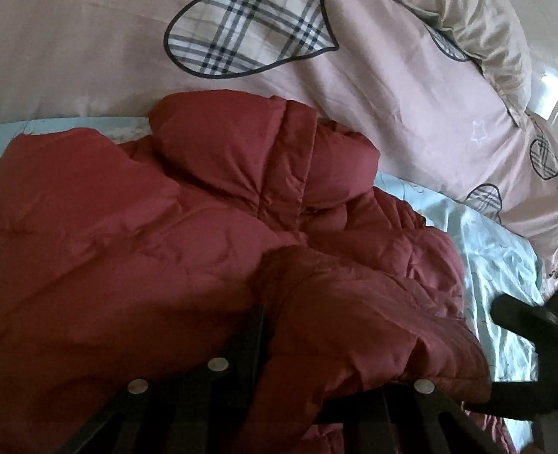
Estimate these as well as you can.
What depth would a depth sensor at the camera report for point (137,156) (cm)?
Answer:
Around 22.2 cm
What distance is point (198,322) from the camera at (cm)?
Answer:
Around 12.7 cm
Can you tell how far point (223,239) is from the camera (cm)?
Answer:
Around 15.8 cm
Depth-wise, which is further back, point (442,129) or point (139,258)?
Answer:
Point (442,129)
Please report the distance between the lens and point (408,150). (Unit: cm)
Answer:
Around 36.5 cm
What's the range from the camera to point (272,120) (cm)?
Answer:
Around 25.4 cm
